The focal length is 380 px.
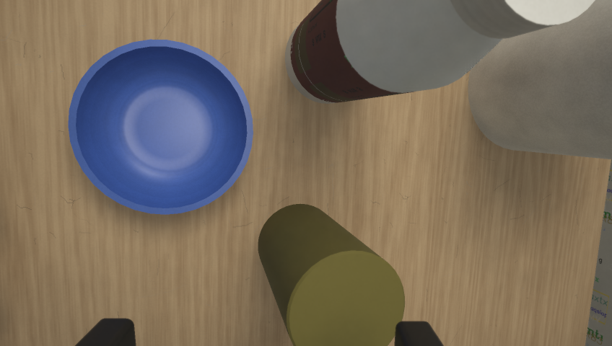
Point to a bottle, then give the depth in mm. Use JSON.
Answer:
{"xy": [405, 42], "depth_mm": 101}

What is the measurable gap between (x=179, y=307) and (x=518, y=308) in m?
0.228

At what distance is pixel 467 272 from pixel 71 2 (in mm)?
272

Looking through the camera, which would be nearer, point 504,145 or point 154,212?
point 154,212

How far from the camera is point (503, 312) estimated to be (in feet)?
0.869

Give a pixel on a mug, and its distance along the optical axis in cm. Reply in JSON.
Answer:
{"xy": [549, 88], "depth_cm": 17.9}

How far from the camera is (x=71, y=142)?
16.6 cm

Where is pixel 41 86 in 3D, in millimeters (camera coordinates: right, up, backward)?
(-124, 41, -179)

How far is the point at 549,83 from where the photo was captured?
179 millimetres

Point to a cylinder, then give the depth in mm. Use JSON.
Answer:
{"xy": [328, 281], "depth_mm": 137}

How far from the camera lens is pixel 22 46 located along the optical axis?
17.5cm

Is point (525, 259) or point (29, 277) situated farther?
point (525, 259)

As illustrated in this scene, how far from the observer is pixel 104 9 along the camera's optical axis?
0.593 ft

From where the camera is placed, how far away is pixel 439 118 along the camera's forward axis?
0.763 ft

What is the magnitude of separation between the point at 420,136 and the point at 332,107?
0.059 meters

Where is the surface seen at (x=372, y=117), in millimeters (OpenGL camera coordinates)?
(39, 32, -222)

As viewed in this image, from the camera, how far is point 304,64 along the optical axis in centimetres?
17.0

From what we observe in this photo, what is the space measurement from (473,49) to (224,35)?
13.6 centimetres

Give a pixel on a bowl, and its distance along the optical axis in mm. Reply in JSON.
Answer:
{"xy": [160, 127], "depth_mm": 190}

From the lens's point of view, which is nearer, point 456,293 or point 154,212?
point 154,212

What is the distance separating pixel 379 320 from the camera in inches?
5.68
